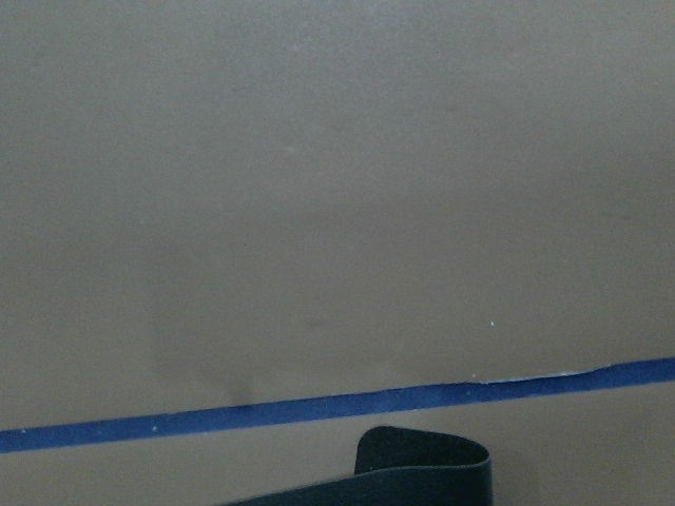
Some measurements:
How far from the camera would you say the point at (255,49) is in cm? No need to be exact.
20 cm
Where along the depth axis is the point at (151,211), counting from the camera in cm? No need to be exact.
20 cm
Depth of the point at (186,327) from the viewer in cm? No need to be exact.
21 cm
What's the z-distance of the point at (597,61) from the camera in cm? No need to be exact.
19 cm
How far from the point at (597,61) is the point at (255,49) in cm? No need to be exact.
14 cm
Tell me how far into the scene the point at (335,455) sits, measured from the camera. (Unit: cm) No need to be exact.
21 cm
